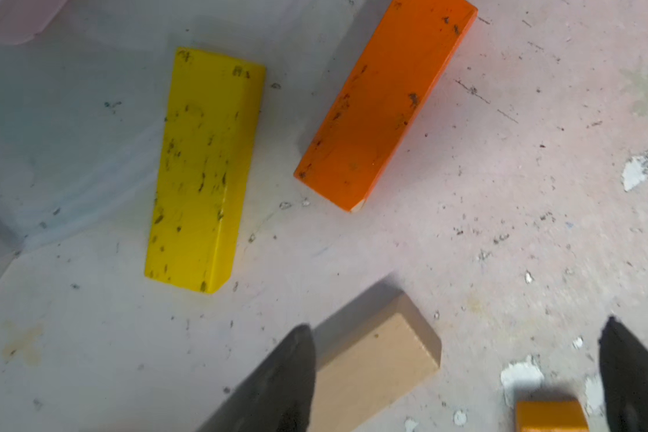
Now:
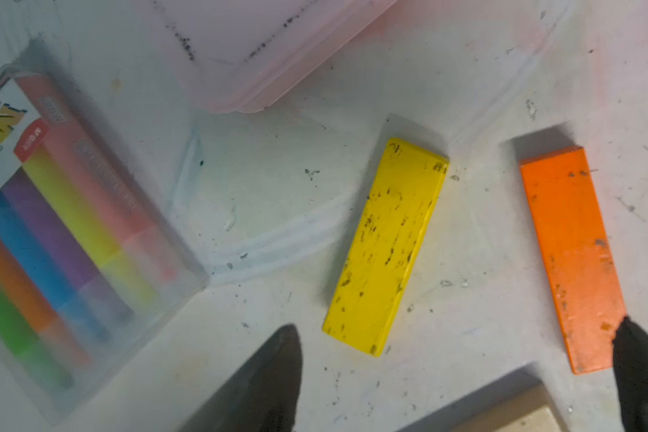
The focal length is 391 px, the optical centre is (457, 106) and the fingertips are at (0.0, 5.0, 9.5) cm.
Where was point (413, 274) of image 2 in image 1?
[247, 200]
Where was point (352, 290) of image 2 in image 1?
[167, 226]
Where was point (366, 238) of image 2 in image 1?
[172, 166]
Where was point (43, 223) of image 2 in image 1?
out of view
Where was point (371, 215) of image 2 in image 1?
[173, 138]
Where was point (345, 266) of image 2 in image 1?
[155, 201]
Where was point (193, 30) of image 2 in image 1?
out of view
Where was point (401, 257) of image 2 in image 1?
[215, 181]
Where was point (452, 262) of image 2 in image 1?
[288, 181]
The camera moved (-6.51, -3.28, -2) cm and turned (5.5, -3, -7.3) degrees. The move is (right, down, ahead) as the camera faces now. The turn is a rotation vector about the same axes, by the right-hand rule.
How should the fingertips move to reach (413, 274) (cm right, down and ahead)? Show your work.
Match in image 1: (247, 200)
Lens distortion: small
Corrected for the turn = (247, 200) rotated by (-5.5, 3, 7.3) degrees = (255, 211)
Disparity in x = 255 − 413 = -158 px
Pixels from centre = 255 − 457 = -202 px
Depth = (focal length × move right − pixels from centre × move ahead) ÷ disparity = (391 × (-6.51) − (-202) × (-2)) ÷ (-158) = (-2545.41 − 404) ÷ (-158) = -2949.41 ÷ (-158) = 18.7 cm
Right of the camera ≈ -2.1 cm
Down from the camera ≈ 7.5 cm
From the fingertips = (right, down, depth) − fingertips = (-2.1, 7.5, 18.7) − (0.0, 5.0, 9.5) = (-2.1, 2.5, 9.2) cm
Between the fingers? no
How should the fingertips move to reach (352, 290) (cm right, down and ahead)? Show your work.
Match in image 1: (167, 226)
Lens distortion: small
Corrected for the turn = (167, 226) rotated by (-5.5, 3, 7.3) degrees = (175, 226)
Disparity in x = 175 − 352 = -177 px
Pixels from centre = 175 − 457 = -282 px
Depth = (focal length × move right − pixels from centre × move ahead) ÷ disparity = (391 × (-6.51) − (-282) × (-2)) ÷ (-177) = (-2545.41 − 564) ÷ (-177) = -3109.41 ÷ (-177) = 17.6 cm
Right of the camera ≈ -4.7 cm
Down from the camera ≈ 7.7 cm
From the fingertips = (right, down, depth) − fingertips = (-4.7, 7.7, 17.6) − (0.0, 5.0, 9.5) = (-4.7, 2.7, 8.1) cm
Between the fingers? no
